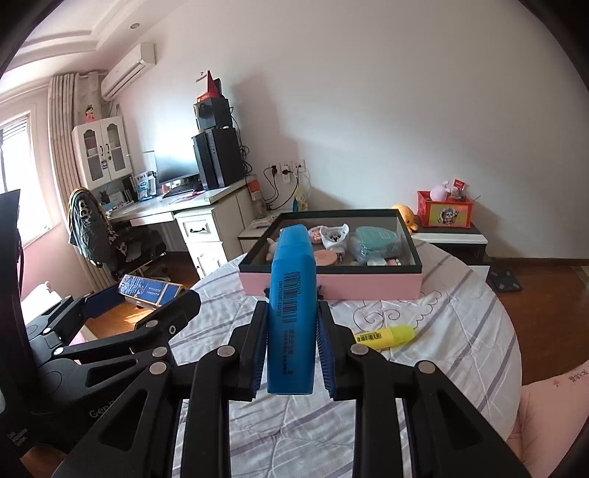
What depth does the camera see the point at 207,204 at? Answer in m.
Its depth is about 1.118 m.
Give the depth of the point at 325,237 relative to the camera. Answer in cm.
Looks like 42.1 cm.
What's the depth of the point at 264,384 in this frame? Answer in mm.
Looks like 219 mm.
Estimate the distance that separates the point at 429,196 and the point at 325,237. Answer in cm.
Somewhere around 114.3 cm.
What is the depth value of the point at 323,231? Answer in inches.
16.9 in, roughly.
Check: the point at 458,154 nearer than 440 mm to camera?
no
